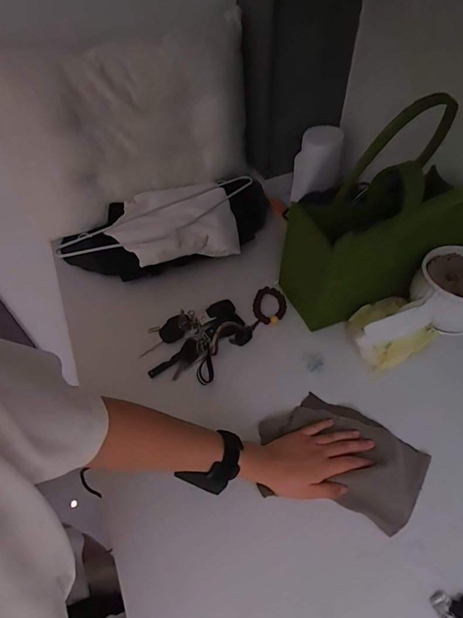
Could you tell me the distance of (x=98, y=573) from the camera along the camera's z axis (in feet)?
1.799

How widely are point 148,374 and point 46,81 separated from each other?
50.1cm

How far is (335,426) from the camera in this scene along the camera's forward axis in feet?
1.766

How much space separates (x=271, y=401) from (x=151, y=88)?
583 mm

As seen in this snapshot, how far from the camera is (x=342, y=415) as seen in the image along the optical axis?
0.558m

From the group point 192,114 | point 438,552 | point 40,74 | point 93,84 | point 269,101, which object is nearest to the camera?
point 438,552

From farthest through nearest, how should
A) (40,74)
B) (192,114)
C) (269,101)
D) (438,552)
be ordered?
(269,101), (192,114), (40,74), (438,552)

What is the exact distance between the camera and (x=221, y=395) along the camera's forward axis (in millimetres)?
624

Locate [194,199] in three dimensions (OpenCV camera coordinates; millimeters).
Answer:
(-80, -238, 801)

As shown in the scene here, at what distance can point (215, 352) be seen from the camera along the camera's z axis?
0.639 meters

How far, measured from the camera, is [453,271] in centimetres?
62.8

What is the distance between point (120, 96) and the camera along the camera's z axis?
63.9 centimetres

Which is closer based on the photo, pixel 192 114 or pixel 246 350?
pixel 246 350

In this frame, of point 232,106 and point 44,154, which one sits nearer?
point 44,154

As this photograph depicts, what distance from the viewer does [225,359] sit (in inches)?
25.35

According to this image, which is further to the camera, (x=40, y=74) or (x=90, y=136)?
(x=90, y=136)

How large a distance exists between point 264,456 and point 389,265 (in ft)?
1.164

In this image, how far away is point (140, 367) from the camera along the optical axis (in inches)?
24.57

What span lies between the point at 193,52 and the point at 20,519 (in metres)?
0.749

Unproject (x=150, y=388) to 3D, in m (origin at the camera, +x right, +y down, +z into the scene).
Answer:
(-0.132, 0.129, 0.607)

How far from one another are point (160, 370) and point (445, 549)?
1.492ft

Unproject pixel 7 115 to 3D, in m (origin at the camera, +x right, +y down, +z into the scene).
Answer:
(-0.366, -0.316, 0.604)

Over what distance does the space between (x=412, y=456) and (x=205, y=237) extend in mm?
484
